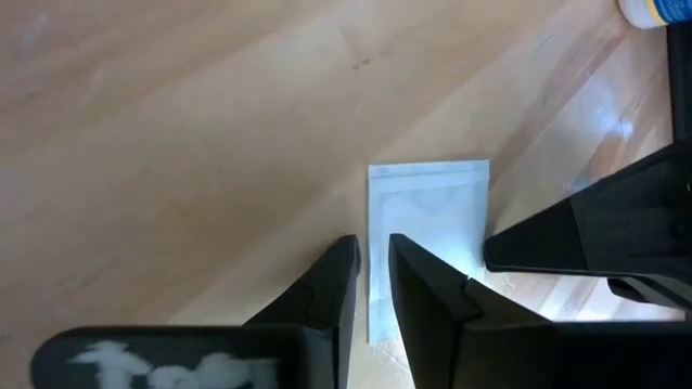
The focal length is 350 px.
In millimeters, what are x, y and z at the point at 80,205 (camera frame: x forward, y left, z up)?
(73, 56, -2)

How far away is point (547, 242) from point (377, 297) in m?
0.071

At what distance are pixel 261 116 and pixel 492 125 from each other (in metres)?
0.096

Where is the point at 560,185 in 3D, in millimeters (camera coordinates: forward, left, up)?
(175, -106, 4)

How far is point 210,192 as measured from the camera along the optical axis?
0.284 feet

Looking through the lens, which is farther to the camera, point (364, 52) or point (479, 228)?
point (479, 228)

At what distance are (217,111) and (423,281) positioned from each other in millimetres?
63

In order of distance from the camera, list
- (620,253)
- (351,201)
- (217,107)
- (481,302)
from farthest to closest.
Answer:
(620,253), (351,201), (217,107), (481,302)

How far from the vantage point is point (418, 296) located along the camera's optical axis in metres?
0.077

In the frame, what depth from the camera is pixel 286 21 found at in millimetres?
95

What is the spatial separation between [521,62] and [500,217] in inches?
2.67

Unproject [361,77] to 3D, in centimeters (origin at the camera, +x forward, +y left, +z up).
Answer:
(10.9, -0.5, 3.6)

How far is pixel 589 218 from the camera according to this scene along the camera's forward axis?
0.136 metres

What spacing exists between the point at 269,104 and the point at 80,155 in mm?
44

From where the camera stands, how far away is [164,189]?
0.267 feet

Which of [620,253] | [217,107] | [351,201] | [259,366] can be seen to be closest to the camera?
[259,366]

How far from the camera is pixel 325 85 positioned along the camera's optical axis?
0.102 metres

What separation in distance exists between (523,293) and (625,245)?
4.4cm

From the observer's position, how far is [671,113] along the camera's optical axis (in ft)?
0.805

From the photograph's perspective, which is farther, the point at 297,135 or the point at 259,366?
the point at 297,135

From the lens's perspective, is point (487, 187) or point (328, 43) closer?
point (328, 43)

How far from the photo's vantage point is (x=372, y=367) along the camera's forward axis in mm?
114

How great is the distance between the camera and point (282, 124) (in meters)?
0.096
